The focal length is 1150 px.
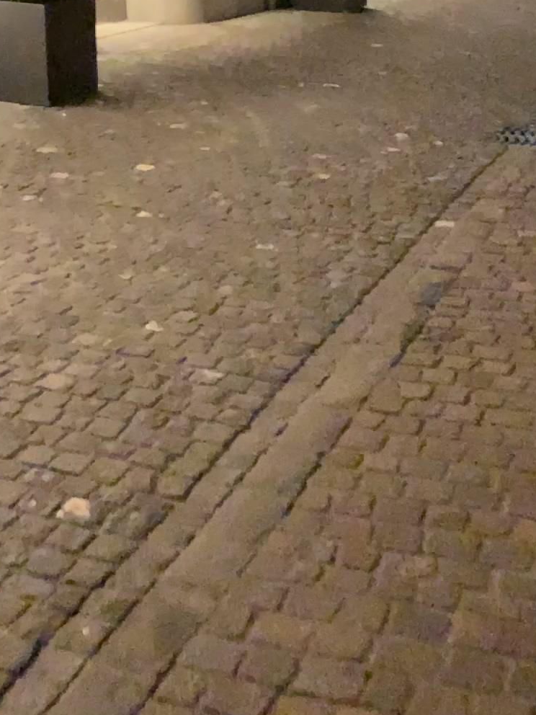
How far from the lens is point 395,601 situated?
2.29 m

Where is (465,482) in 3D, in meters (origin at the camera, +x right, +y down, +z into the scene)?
(0.47, 0.30, 2.74)

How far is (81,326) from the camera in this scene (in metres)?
3.65

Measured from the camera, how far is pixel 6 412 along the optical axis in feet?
10.0

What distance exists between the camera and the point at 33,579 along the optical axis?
235cm

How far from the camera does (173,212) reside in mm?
4835

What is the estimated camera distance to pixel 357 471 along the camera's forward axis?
2802 millimetres

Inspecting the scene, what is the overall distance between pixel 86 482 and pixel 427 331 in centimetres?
138

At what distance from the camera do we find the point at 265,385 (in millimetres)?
3285

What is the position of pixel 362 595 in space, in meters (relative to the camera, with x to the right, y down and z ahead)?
(0.19, 0.48, 2.31)

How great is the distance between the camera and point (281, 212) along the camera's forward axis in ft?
16.1

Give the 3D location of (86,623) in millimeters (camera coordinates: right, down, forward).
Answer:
(-351, 516, 2224)

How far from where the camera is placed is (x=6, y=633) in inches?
85.9
